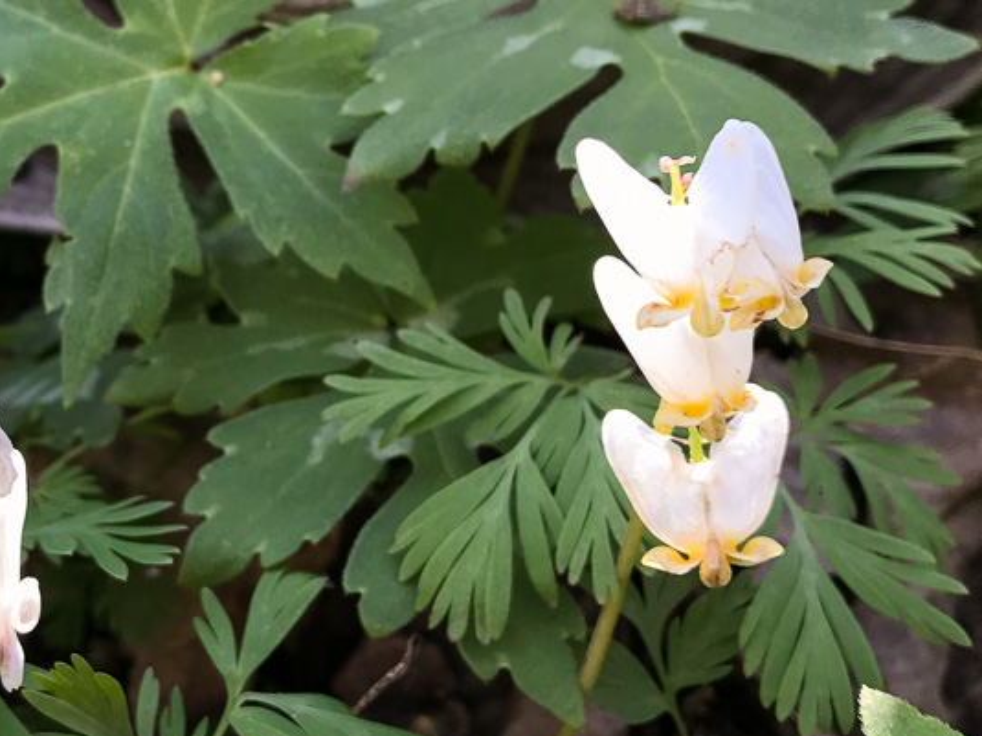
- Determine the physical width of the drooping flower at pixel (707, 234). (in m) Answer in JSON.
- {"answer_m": 0.019}
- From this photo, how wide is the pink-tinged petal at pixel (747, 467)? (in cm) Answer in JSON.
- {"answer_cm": 0.6}
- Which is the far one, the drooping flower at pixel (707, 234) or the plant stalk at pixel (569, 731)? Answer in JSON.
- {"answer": "plant stalk"}
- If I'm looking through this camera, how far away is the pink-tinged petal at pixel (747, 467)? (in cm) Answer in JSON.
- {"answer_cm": 13.0}
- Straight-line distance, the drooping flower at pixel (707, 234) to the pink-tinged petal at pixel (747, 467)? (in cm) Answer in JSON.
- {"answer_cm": 2.0}
